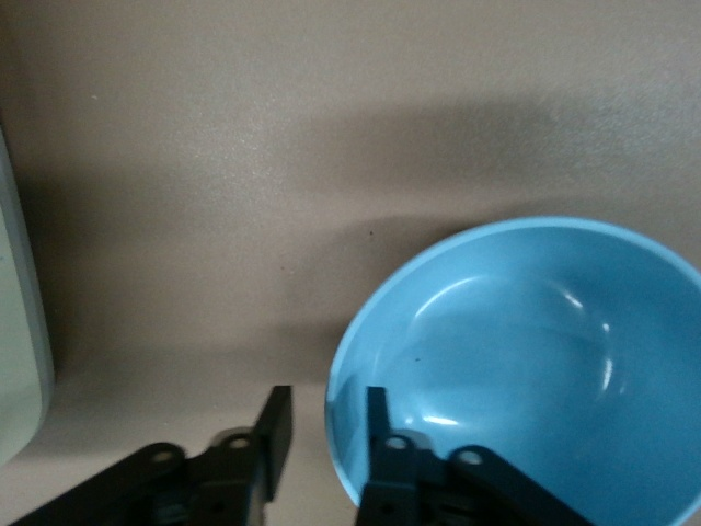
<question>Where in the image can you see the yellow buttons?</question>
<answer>No yellow buttons in view, so I can't say.</answer>
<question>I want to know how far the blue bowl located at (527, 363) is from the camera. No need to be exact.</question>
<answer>Estimated at 177 millimeters.</answer>
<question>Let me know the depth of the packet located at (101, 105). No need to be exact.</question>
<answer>I don't see a packet.</answer>
